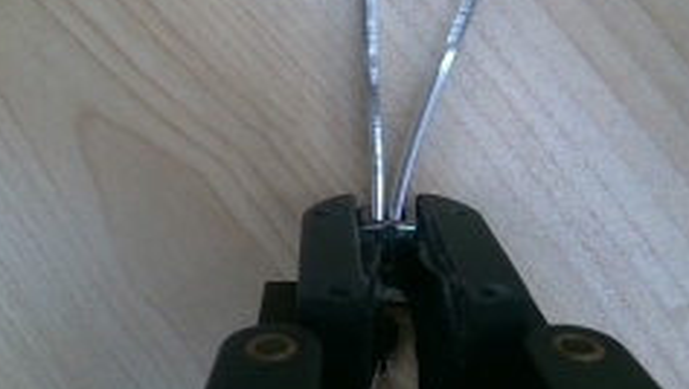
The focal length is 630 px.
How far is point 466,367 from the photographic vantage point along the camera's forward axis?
0.244 ft

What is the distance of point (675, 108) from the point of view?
0.109 meters

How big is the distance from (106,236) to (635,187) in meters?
0.093

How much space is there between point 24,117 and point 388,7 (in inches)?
2.66

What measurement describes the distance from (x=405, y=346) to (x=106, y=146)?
0.207 ft

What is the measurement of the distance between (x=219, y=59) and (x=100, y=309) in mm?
50

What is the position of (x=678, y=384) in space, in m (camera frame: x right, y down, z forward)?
(0.058, 0.033, 0.109)

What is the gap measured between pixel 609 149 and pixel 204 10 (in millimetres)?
74

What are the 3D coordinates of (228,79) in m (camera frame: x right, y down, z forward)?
(-0.020, -0.020, 0.112)

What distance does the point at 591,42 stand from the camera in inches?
4.29

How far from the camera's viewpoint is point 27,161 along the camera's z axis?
0.113 meters

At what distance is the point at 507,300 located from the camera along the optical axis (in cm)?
7.3

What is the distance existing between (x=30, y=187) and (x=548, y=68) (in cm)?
9.4

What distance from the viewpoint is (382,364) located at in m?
0.094

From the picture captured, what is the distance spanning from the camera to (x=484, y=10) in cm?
11.0

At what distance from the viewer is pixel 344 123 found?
0.111 m

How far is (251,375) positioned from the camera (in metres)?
0.065

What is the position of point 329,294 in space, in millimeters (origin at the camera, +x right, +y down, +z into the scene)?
(-2, 12, 74)
